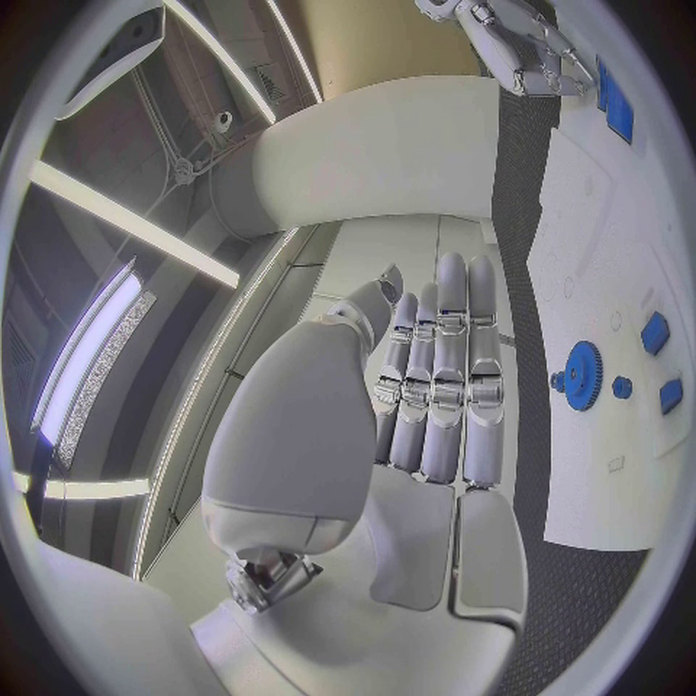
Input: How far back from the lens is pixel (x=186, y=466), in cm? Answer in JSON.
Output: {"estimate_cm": 103.5}
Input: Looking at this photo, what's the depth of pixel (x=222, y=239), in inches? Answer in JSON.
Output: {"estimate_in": 58.7}
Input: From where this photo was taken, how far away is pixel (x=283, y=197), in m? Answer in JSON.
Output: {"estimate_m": 1.116}
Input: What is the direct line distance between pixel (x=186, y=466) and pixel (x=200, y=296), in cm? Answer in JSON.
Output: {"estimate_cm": 112.1}
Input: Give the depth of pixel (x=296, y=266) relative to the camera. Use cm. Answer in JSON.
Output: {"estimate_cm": 164.3}
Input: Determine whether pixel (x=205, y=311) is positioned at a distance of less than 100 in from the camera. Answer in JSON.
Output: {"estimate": true}
